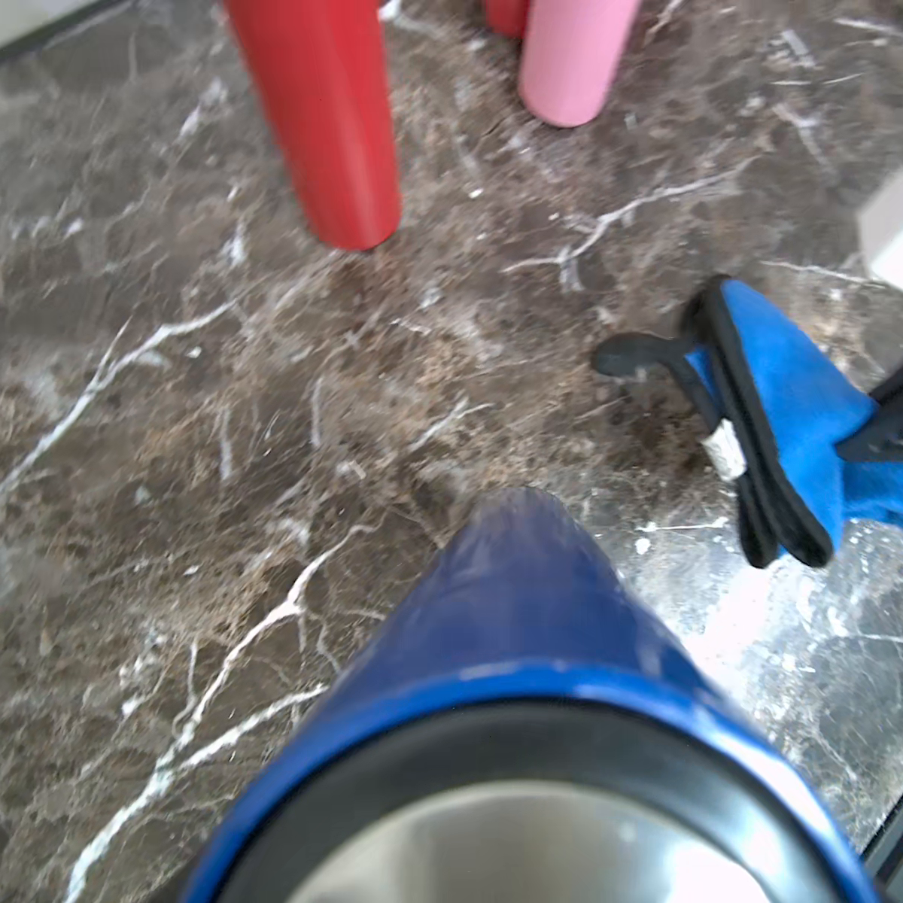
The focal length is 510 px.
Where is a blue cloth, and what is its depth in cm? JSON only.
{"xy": [817, 408], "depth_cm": 22.7}
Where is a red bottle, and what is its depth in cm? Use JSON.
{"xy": [310, 45], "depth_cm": 20.6}
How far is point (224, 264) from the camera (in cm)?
32.1
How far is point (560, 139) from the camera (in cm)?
37.5
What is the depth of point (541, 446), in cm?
32.9
